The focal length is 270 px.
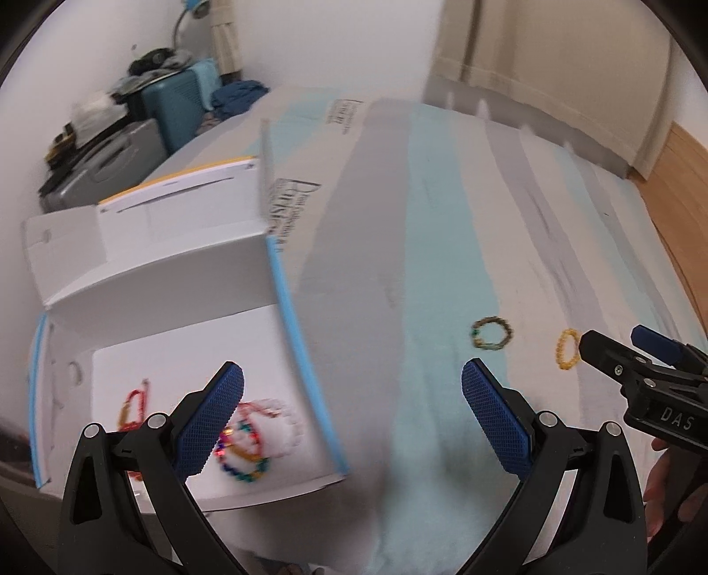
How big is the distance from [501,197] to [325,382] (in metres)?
0.59

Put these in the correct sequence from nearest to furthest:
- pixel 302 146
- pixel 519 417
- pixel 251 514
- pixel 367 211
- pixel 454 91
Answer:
pixel 519 417 < pixel 251 514 < pixel 367 211 < pixel 302 146 < pixel 454 91

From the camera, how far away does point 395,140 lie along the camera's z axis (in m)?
0.71

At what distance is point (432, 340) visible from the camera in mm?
331

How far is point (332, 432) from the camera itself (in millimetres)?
159

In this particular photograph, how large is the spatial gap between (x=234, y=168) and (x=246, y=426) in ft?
1.34

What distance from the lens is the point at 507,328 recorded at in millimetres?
339

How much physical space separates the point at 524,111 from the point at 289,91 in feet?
3.35

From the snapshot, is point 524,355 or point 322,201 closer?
point 524,355

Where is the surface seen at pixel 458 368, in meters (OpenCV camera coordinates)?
(0.131, 0.096, 0.308)

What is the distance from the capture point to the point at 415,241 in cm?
44.3

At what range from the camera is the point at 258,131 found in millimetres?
721

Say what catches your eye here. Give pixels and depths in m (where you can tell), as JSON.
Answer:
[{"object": "open white box", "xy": [186, 274], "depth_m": 0.256}, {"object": "red cord bracelet", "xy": [133, 405]}]

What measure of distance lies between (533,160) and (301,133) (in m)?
0.80

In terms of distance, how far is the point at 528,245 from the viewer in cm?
47.1

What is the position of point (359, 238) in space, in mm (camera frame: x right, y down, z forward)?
(12, -86, 437)

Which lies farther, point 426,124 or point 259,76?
point 259,76

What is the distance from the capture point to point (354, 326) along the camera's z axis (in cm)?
33.8
